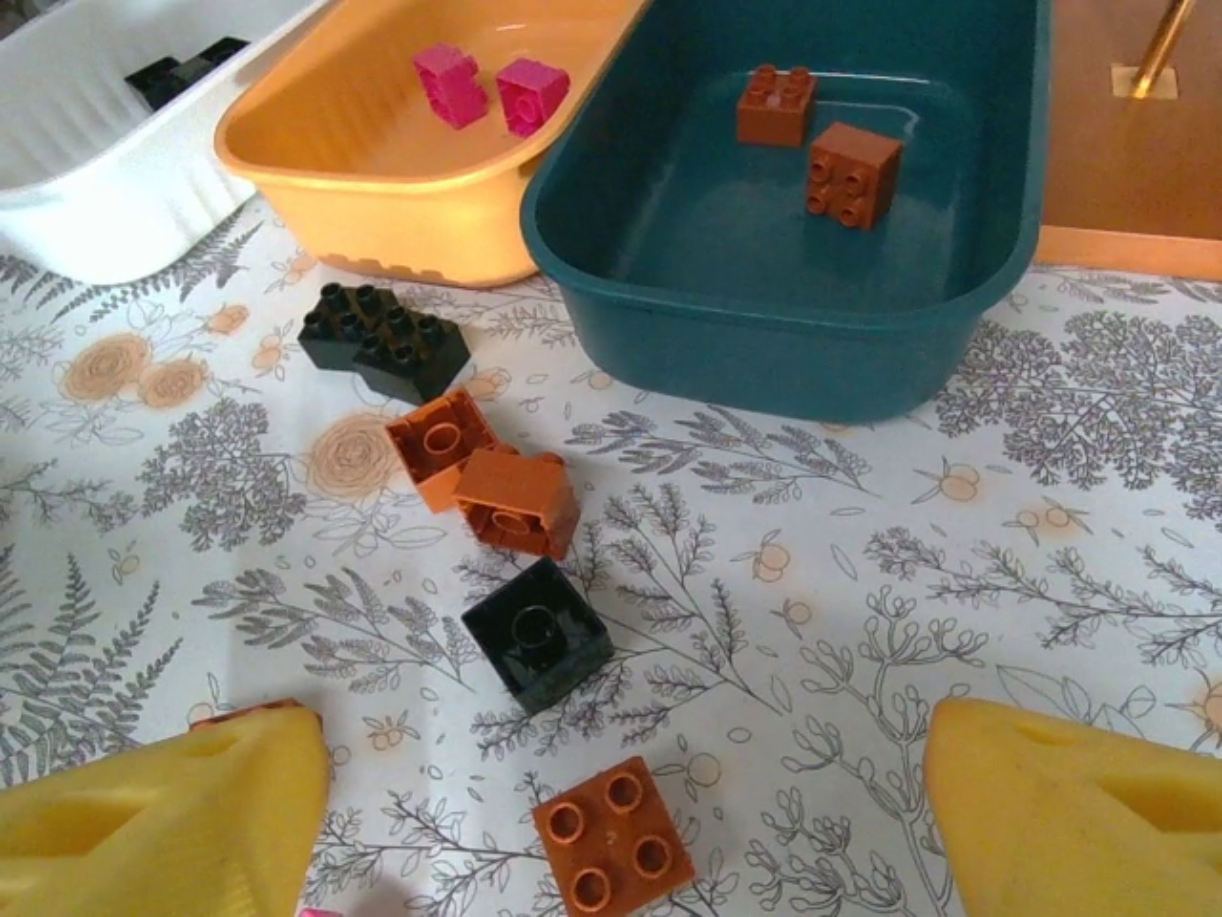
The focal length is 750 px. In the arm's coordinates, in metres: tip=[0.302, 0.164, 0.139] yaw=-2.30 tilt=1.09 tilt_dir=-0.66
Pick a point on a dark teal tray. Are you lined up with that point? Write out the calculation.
Dark teal tray: at (690, 258)
Where the gripper would land if lowered vertically: (685, 870)
Offset right in the picture ≈ 0.018 m
Offset up in the picture ≈ 0.233 m
Picture right, in the arm's axes = (cos(yaw), sin(yaw)) = (cos(-2.30), sin(-2.30)) = (-0.666, -0.746)
Picture up, in the arm's axes = (-sin(yaw), cos(yaw)) = (0.746, -0.666)
Move = offset right × picture right + offset up × picture up = 0.018 × (-0.666, -0.746) + 0.233 × (0.746, -0.666) = (0.162, -0.169) m
Goal = tip + move = (0.302, 0.164) + (0.162, -0.169) = (0.464, -0.005) m
Distance to move = √(0.162² + (-0.169)²) = 0.234 m
Lined up (within 0.02 m)? 0.234 ≥ 0.02, so no
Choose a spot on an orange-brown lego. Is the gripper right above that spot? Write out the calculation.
Orange-brown lego: at (613, 845)
Where the gripper would land if lowered vertically: (685, 870)
Offset right in the picture ≈ -0.017 m
Offset up in the picture ≈ 0.006 m
Picture right, in the arm's axes = (cos(yaw), sin(yaw)) = (cos(-2.30), sin(-2.30)) = (-0.666, -0.746)
Picture up, in the arm's axes = (-sin(yaw), cos(yaw)) = (0.746, -0.666)
Move = offset right × picture right + offset up × picture up = -0.017 × (-0.666, -0.746) + 0.006 × (0.746, -0.666) = (0.016, 0.009) m
Goal = tip + move = (0.302, 0.164) + (0.016, 0.009) = (0.318, 0.173) m
Distance to move = √(0.016² + 0.009²) = 0.018 m
Lined up (within 0.02 m)? 0.018 < 0.02, so yes
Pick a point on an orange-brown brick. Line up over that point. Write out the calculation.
Orange-brown brick: at (778, 100)
Where the gripper would land if lowered vertically: (685, 870)
Offset right in the picture ≈ 0.066 m
Offset up in the picture ≈ 0.313 m
Picture right, in the arm's axes = (cos(yaw), sin(yaw)) = (cos(-2.30), sin(-2.30)) = (-0.666, -0.746)
Picture up, in the arm's axes = (-sin(yaw), cos(yaw)) = (0.746, -0.666)
Move = offset right × picture right + offset up × picture up = 0.066 × (-0.666, -0.746) + 0.313 × (0.746, -0.666) = (0.190, -0.258) m
Goal = tip + move = (0.302, 0.164) + (0.190, -0.258) = (0.492, -0.094) m
Distance to move = √(0.190² + (-0.258)²) = 0.320 m
Lined up before the move (within 0.02 m)? 0.320 ≥ 0.02, so no
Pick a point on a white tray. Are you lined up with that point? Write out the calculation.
White tray: at (111, 186)
Where the gripper would land if lowered vertically: (685, 870)
Offset right in the picture ≈ -0.227 m
Offset up in the picture ≈ 0.262 m
Picture right, in the arm's axes = (cos(yaw), sin(yaw)) = (cos(-2.30), sin(-2.30)) = (-0.666, -0.746)
Picture up, in the arm's axes = (-sin(yaw), cos(yaw)) = (0.746, -0.666)
Move = offset right × picture right + offset up × picture up = -0.227 × (-0.666, -0.746) + 0.262 × (0.746, -0.666) = (0.347, -0.005) m
Goal = tip + move = (0.302, 0.164) + (0.347, -0.005) = (0.649, 0.159) m
Distance to move = √(0.347² + (-0.005)²) = 0.347 m
Lined up (within 0.02 m)? 0.347 ≥ 0.02, so no
